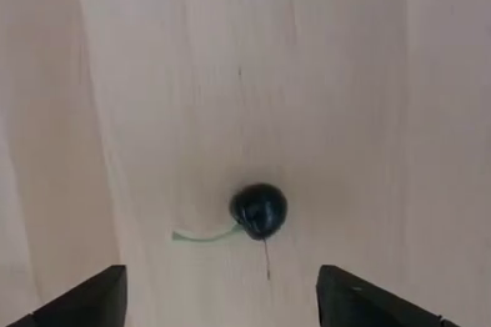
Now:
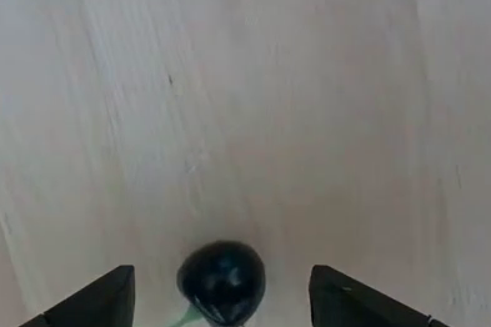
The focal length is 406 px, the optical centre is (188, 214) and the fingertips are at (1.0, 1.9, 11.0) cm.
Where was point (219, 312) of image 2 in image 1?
[256, 226]
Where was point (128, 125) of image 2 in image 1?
[205, 93]
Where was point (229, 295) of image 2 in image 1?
[263, 216]
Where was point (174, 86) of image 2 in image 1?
[241, 76]
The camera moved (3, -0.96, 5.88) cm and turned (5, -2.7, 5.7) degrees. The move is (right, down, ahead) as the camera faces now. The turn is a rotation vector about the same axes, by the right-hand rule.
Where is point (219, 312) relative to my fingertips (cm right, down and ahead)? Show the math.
Same point in image 1: (256, 226)
Lens distortion: small
Corrected for the turn = (256, 226) rotated by (-5, 2.7, -5.7) degrees = (279, 254)
Parallax in x = 279 - 219 = 60 px
Pixels from centre = 279 - 188 = 91 px
Depth = (focal length * move right - pixels from centre * move ahead) / parallax = (406 * 3 - 91 * 5.88) / 60 = (1218 - 535.08) / 60 = 682.92 / 60 = 11.4 cm
Right of the camera = (x - centre x) * depth / focal length = (219 - 188) * 11.4 / 406 = 0.9 cm
Down from the camera = (y - centre y) * depth / focal length = (312 - 214) * 11.4 / 406 = 2.8 cm
Offset = (right, down, depth) - fingertips = (0.9, 2.8, 11.4) - (1.0, 1.9, 11.0) = (-0.1, 0.9, 0.4) cm
Between the fingers? yes
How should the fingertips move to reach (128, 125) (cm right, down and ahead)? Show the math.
Same point in image 1: (205, 93)
Lens distortion: small
Corrected for the turn = (205, 93) rotated by (-5, 2.7, -5.7) degrees = (213, 128)
Parallax in x = 213 - 128 = 85 px
Pixels from centre = 213 - 188 = 25 px
Depth = (focal length * move right - pixels from centre * move ahead) / parallax = (406 * 3 - 25 * 5.88) / 85 = (1218 - 147) / 85 = 1071 / 85 = 12.6 cm
Right of the camera = (x - centre x) * depth / focal length = (128 - 188) * 12.6 / 406 = -1.9 cm
Down from the camera = (y - centre y) * depth / focal length = (125 - 214) * 12.6 / 406 = -2.8 cm
Offset = (right, down, depth) - fingertips = (-1.9, -2.8, 12.6) - (1.0, 1.9, 11.0) = (-2.9, -4.7, 1.6) cm
Between the fingers? no
